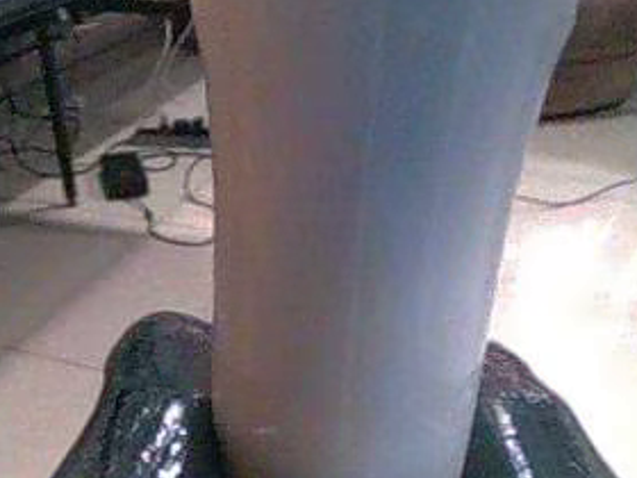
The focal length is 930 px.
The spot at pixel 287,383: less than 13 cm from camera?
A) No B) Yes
B)
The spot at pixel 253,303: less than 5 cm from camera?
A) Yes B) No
B)
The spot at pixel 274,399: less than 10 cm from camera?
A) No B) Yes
B)
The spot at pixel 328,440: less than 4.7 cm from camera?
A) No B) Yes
A)
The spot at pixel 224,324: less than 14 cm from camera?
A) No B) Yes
B)
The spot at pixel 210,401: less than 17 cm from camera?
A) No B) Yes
B)
